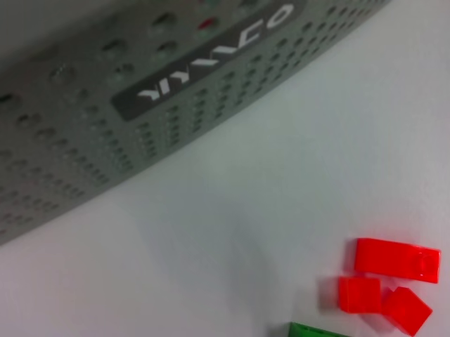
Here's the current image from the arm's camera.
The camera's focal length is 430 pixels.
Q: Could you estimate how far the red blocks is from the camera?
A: about 19.5cm
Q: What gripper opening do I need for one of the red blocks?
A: about 1.5cm
